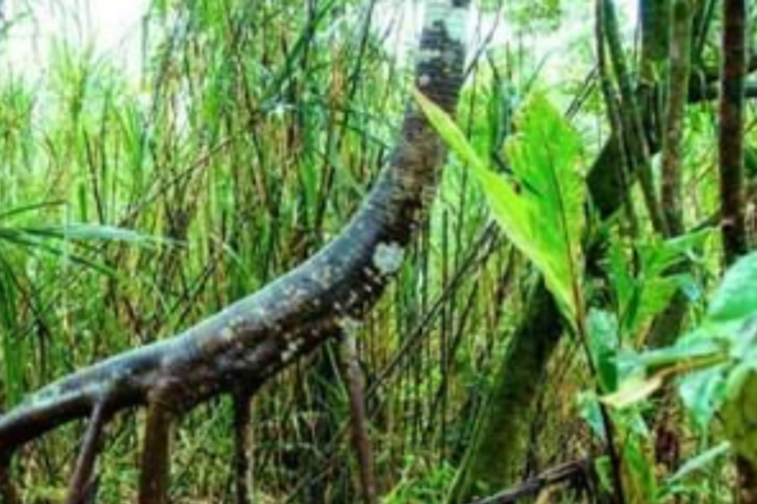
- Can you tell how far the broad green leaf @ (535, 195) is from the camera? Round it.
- approximately 16 ft
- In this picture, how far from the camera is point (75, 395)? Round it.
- approximately 21 ft
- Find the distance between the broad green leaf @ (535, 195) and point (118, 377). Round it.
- approximately 6 ft
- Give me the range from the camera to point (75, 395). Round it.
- approximately 21 ft
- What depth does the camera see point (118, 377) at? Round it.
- approximately 21 ft
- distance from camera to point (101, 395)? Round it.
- approximately 21 ft
